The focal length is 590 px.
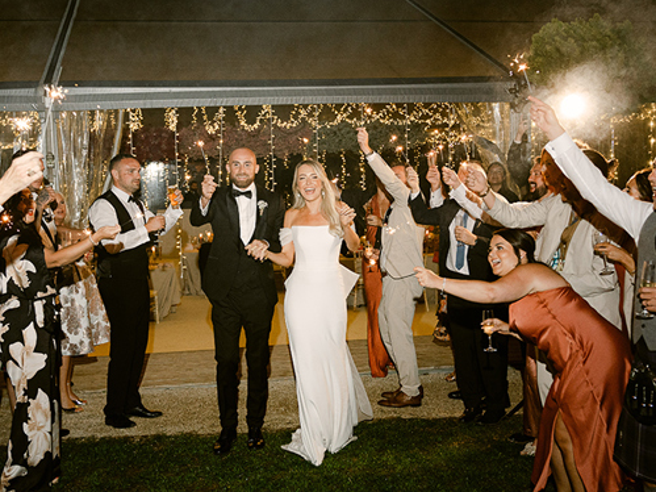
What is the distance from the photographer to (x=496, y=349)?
4304 millimetres

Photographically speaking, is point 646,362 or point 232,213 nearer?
point 646,362

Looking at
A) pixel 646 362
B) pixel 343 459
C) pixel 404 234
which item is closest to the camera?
pixel 646 362

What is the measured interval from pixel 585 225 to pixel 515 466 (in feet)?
5.84

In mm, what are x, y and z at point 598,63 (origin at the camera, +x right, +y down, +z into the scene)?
(2525, -1708, 5637)

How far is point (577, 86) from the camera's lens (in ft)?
18.6

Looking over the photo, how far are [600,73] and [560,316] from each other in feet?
11.0

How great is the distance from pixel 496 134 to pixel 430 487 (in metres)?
5.34

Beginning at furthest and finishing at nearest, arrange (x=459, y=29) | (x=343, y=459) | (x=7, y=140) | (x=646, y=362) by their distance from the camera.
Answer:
(x=7, y=140)
(x=459, y=29)
(x=343, y=459)
(x=646, y=362)

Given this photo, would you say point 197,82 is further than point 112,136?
No

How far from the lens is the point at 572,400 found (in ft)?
10.7

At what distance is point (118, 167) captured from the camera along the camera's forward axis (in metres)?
5.20

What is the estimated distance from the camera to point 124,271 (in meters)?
5.19

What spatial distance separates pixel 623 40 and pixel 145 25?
5.42 meters

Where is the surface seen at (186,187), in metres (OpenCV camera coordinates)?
(-2.76, -1.14, 11.31)

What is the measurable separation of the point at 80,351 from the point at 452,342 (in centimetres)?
348

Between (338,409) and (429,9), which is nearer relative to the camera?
(338,409)

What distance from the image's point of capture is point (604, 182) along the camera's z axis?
307 cm

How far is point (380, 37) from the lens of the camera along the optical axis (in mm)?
7250

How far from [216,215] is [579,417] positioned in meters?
2.88

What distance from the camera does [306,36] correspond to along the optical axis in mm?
7228

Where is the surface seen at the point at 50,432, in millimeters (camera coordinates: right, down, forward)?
(-1755, 1175, 3682)

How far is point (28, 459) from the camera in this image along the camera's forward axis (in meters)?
3.63
